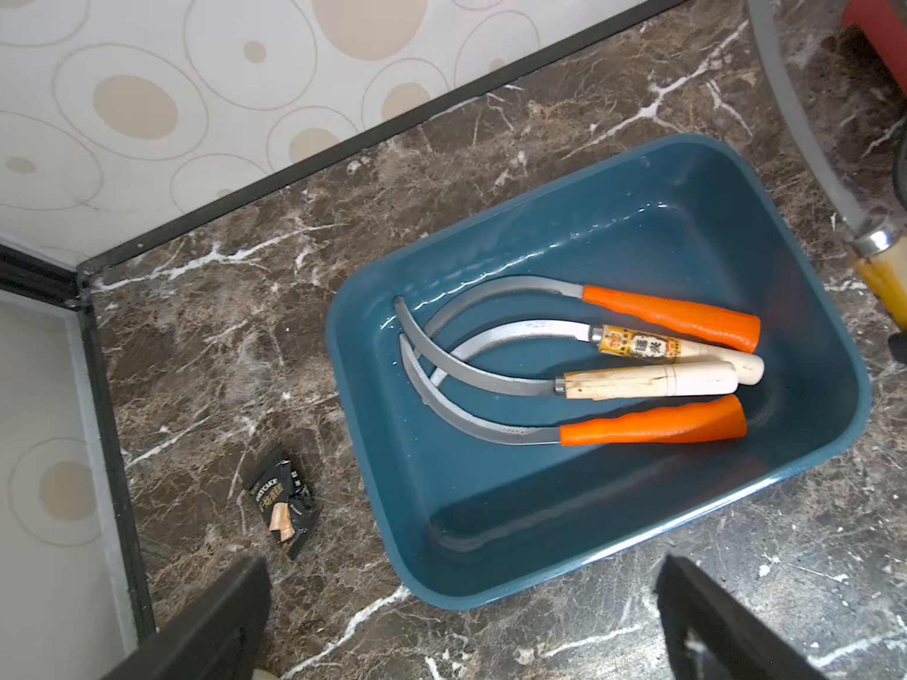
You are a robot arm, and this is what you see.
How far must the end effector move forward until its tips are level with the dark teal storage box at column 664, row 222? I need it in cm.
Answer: 31.5 centimetres.
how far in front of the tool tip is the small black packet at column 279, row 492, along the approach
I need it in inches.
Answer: Around 7.5 inches to go.
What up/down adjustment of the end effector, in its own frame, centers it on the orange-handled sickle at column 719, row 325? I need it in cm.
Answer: Go 4.2 centimetres down.
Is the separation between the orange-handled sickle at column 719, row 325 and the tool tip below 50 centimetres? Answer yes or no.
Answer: Yes.
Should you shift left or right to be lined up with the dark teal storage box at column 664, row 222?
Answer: Easy: right.
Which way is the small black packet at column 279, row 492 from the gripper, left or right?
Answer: For the small black packet at column 279, row 492, it's left.
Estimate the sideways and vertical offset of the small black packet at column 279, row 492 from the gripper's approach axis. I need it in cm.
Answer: You'd move 15.9 centimetres left and 16.5 centimetres down.
